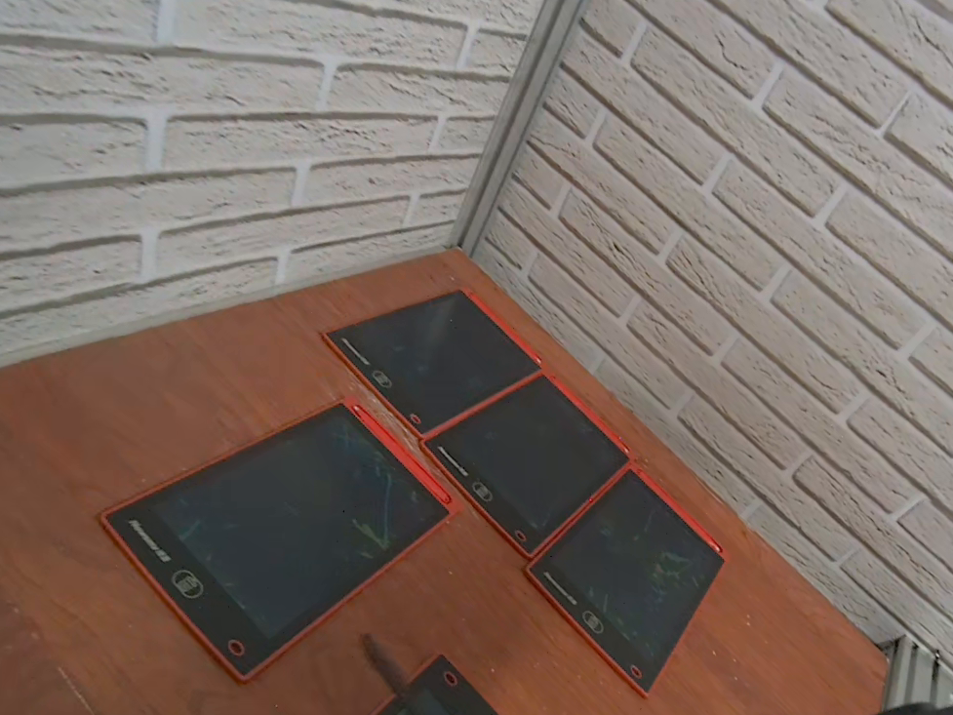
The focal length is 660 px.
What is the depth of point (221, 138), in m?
0.522
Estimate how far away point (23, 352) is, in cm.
49.3
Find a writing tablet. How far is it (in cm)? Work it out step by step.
Pixel: (279, 528)
Edge pixels: (167, 603), (384, 430)
Size in pixels = sqrt((384 - 167)^2 + (603 - 430)^2) = 278 px
Physical size ≈ 21.0 cm
Distance = focal length * physical size / size in pixels = 660 * 21.0 / 278 = 49.9 cm
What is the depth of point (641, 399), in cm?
81.4
